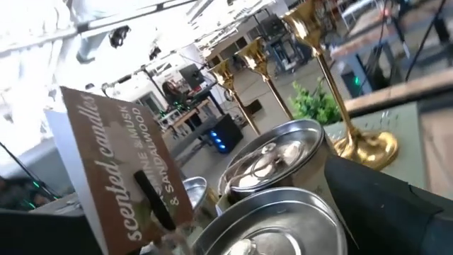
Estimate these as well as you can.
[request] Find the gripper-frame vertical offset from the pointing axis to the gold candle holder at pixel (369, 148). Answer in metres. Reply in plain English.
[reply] For the arm to point straight at the gold candle holder at pixel (369, 148), its up/down shift in the gripper frame is 0.04 m down.
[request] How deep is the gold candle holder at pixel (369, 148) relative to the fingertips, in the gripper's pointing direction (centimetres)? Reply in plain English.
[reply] The gripper's remaining advance to be level with the gold candle holder at pixel (369, 148) is 11 cm.
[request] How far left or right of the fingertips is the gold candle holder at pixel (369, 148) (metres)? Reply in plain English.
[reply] For the fingers to line up with the gold candle holder at pixel (369, 148), the hand should shift 0.13 m to the right.
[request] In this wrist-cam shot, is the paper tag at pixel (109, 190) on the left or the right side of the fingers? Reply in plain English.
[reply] From the hand's current position, the paper tag at pixel (109, 190) is to the left.
